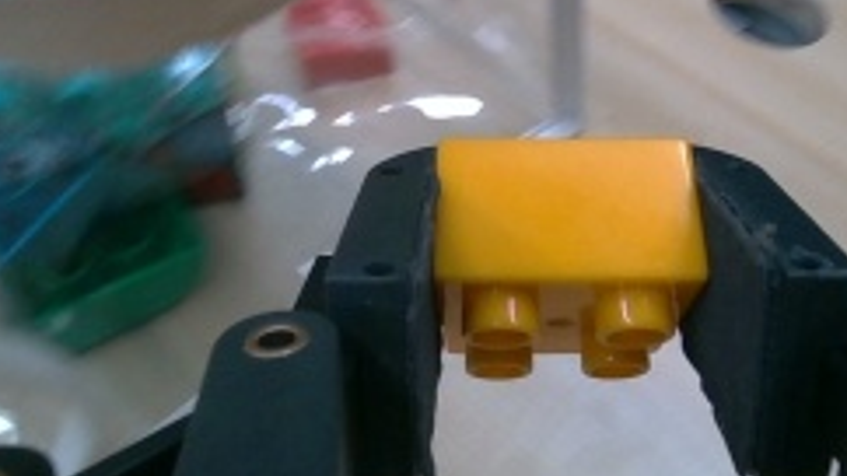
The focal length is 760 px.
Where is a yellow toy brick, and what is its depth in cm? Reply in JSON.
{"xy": [572, 257], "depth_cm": 8.6}
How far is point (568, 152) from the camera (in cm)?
9.3
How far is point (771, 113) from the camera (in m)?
0.283
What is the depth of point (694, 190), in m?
0.090
